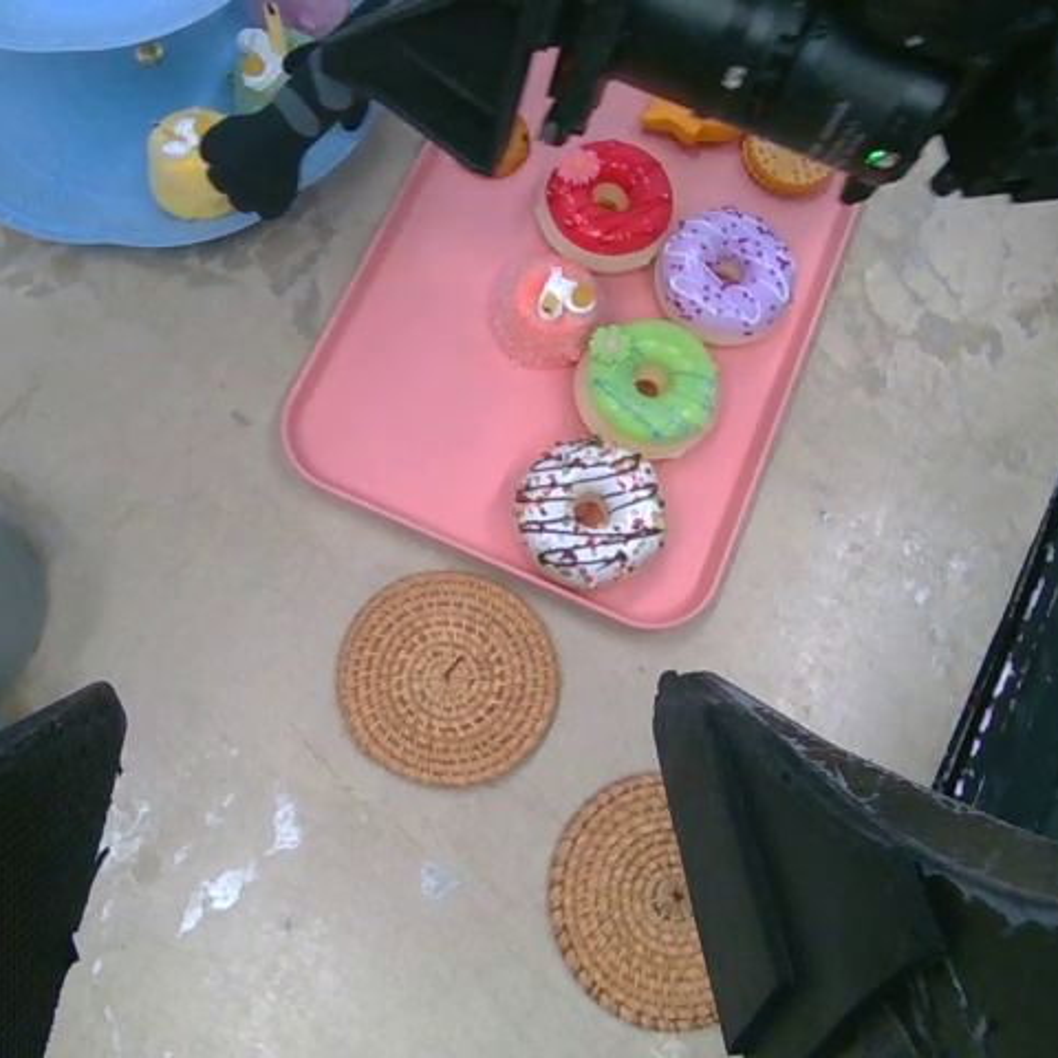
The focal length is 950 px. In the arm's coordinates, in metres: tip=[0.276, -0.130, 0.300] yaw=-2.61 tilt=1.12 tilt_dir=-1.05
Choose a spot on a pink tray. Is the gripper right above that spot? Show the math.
Pink tray: at (422, 419)
Going straight down, the gripper lands at: (419, 778)
Offset right in the image ≈ 0.000 m
Offset up in the image ≈ 0.170 m
Image right, in the arm's axes = (cos(yaw), sin(yaw)) = (cos(-2.61), sin(-2.61)) = (-0.862, -0.507)
Image up, in the arm's axes = (-sin(yaw), cos(yaw)) = (0.507, -0.862)
Move = offset right × image right + offset up × image up = 0.000 × (-0.862, -0.507) + 0.170 × (0.507, -0.862) = (0.086, -0.147) m
Goal = tip + move = (0.276, -0.130) + (0.086, -0.147) = (0.362, -0.277) m
Distance to move = √(0.086² + (-0.147)²) = 0.170 m
Lined up (within 0.02 m)? 0.170 ≥ 0.02, so no
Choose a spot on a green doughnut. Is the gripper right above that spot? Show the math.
Green doughnut: at (649, 369)
Going straight down, the gripper lands at: (419, 778)
Offset right in the image ≈ 0.108 m
Offset up in the image ≈ 0.188 m
Image right, in the arm's axes = (cos(yaw), sin(yaw)) = (cos(-2.61), sin(-2.61)) = (-0.862, -0.507)
Image up, in the arm's axes = (-sin(yaw), cos(yaw)) = (0.507, -0.862)
Move = offset right × image right + offset up × image up = 0.108 × (-0.862, -0.507) + 0.188 × (0.507, -0.862) = (0.002, -0.217) m
Goal = tip + move = (0.276, -0.130) + (0.002, -0.217) = (0.278, -0.347) m
Distance to move = √(0.002² + (-0.217)²) = 0.217 m
Lined up (within 0.02 m)? 0.217 ≥ 0.02, so no
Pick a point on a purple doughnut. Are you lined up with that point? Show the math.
Purple doughnut: at (721, 236)
Going straight down, the gripper lands at: (419, 778)
Offset right in the image ≈ 0.147 m
Offset up in the image ≈ 0.256 m
Image right, in the arm's axes = (cos(yaw), sin(yaw)) = (cos(-2.61), sin(-2.61)) = (-0.862, -0.507)
Image up, in the arm's axes = (-sin(yaw), cos(yaw)) = (0.507, -0.862)
Move = offset right × image right + offset up × image up = 0.147 × (-0.862, -0.507) + 0.256 × (0.507, -0.862) = (0.003, -0.295) m
Goal = tip + move = (0.276, -0.130) + (0.003, -0.295) = (0.279, -0.425) m
Distance to move = √(0.003² + (-0.295)²) = 0.295 m
Lined up (within 0.02 m)? 0.295 ≥ 0.02, so no
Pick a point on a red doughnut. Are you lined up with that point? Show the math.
Red doughnut: at (611, 236)
Going straight down, the gripper lands at: (419, 778)
Offset right in the image ≈ 0.093 m
Offset up in the image ≈ 0.256 m
Image right, in the arm's axes = (cos(yaw), sin(yaw)) = (cos(-2.61), sin(-2.61)) = (-0.862, -0.507)
Image up, in the arm's axes = (-sin(yaw), cos(yaw)) = (0.507, -0.862)
Move = offset right × image right + offset up × image up = 0.093 × (-0.862, -0.507) + 0.256 × (0.507, -0.862) = (0.050, -0.268) m
Goal = tip + move = (0.276, -0.130) + (0.050, -0.268) = (0.326, -0.398) m
Distance to move = √(0.050² + (-0.268)²) = 0.273 m
Lined up (within 0.02 m)? 0.273 ≥ 0.02, so no
